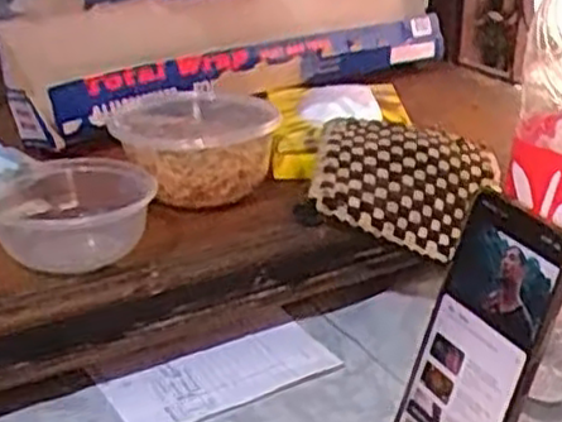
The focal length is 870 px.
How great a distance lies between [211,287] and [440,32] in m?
0.494

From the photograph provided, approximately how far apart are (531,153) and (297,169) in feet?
0.855

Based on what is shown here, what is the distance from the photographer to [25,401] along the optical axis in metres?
0.552

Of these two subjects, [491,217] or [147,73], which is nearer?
[491,217]

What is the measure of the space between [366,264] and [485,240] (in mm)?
188

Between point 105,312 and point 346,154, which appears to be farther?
point 346,154

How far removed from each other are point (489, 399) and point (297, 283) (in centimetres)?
20.6

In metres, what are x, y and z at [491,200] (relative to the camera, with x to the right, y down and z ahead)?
(0.115, -0.006, 0.465)

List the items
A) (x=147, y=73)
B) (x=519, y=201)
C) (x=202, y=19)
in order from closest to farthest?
(x=519, y=201), (x=147, y=73), (x=202, y=19)

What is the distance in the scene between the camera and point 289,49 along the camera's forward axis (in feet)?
2.615

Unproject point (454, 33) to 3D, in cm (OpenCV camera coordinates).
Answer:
(19.6, -20.3, 97.0)

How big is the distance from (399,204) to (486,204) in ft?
0.542

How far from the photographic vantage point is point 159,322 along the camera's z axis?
58.0 centimetres

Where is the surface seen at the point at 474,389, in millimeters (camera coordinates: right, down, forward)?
(105, 98, 463)

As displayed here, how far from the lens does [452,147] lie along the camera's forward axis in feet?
2.201

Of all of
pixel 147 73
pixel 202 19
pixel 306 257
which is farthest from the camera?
pixel 202 19

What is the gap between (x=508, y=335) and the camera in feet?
1.447

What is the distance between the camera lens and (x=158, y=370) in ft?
1.926

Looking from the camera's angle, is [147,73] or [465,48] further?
[465,48]

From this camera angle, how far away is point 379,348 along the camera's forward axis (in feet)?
1.986

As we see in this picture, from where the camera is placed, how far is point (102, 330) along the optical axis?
56.1cm

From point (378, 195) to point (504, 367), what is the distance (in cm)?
21.2

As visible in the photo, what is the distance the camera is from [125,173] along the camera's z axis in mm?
587
